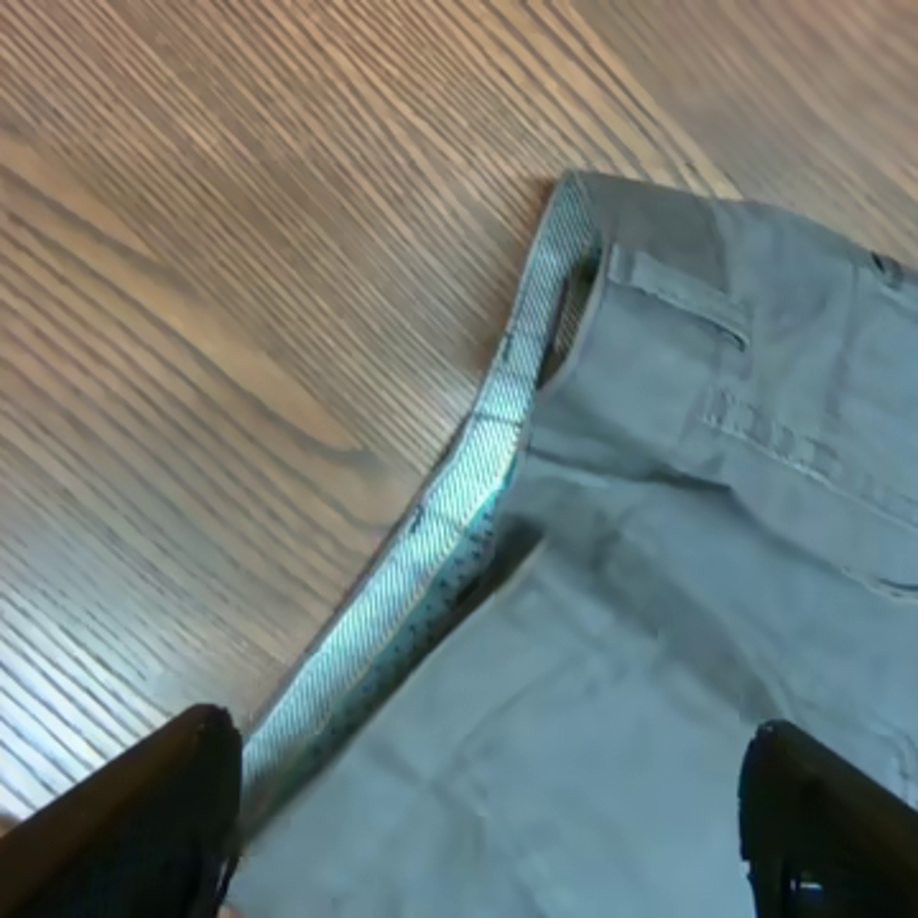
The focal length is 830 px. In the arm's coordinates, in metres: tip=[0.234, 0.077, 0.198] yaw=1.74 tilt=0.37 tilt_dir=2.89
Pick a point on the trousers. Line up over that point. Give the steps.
Trousers: pixel (893, 524)
Where the gripper would land: (404, 488)
Gap right in the picture ≈ 0.184 m
Gap up in the picture ≈ -0.014 m
Picture right, in the arm's axes = (cos(yaw), sin(yaw)) = (cos(1.74), sin(1.74)) = (-0.168, 0.986)
Picture up, in the arm's axes = (-sin(yaw), cos(yaw)) = (-0.986, -0.168)
Move = gap right * picture right + gap up * picture up = 0.184 * (-0.168, 0.986) + (-0.014) * (-0.986, -0.168) = (-0.017, 0.184) m
New position = tip + move = (0.234, 0.077) + (-0.017, 0.184) = (0.217, 0.261) m
Length of the move = sqrt((-0.017)^2 + 0.184^2) = 0.185 m
Lined up before moving (within 0.02 m)? 0.185 >= 0.02, so no
